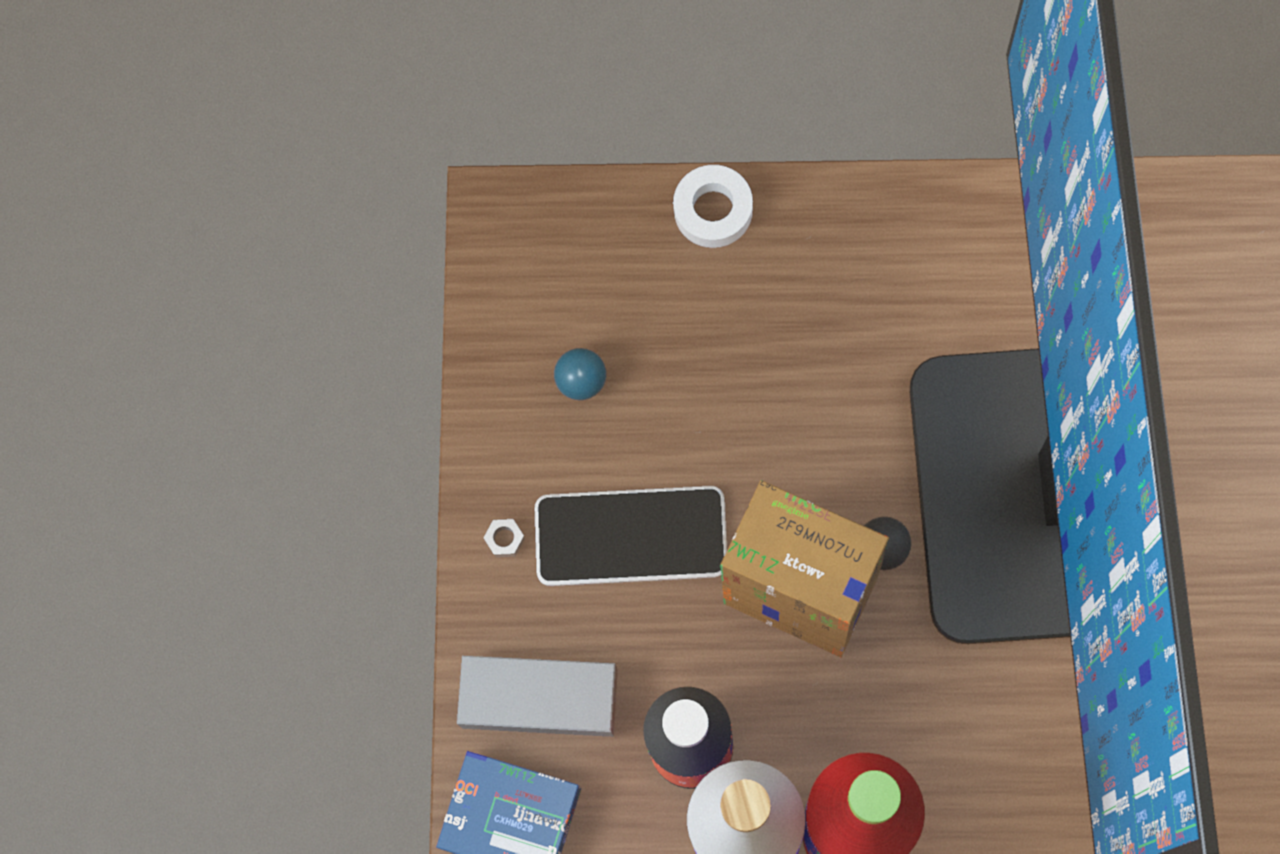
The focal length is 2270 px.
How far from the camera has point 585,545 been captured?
5.565 feet

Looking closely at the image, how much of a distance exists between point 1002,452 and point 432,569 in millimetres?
1014

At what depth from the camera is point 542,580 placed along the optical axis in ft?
5.55

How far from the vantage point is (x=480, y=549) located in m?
1.71

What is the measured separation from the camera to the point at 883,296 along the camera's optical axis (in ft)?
5.71

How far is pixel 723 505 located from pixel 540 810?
26.4cm

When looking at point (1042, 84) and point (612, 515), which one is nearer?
point (1042, 84)

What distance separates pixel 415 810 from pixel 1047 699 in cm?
102.5

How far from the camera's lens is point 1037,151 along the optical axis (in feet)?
4.99

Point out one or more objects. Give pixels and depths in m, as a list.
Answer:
- ball [580,374]: 1.697 m
- box [801,568]: 1.532 m

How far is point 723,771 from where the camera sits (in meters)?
1.46

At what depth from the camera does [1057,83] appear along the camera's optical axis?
1417mm

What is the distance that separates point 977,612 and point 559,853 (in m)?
0.35

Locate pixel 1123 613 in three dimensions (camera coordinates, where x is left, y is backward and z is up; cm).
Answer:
(-28.1, -131.9, -10.8)

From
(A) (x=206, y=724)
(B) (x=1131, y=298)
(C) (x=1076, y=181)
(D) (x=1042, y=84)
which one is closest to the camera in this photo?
(B) (x=1131, y=298)

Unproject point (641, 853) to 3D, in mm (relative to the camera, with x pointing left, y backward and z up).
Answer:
(-1, -1647, -310)

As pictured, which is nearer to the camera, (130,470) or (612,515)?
(612,515)

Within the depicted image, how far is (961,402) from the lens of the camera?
5.599 feet
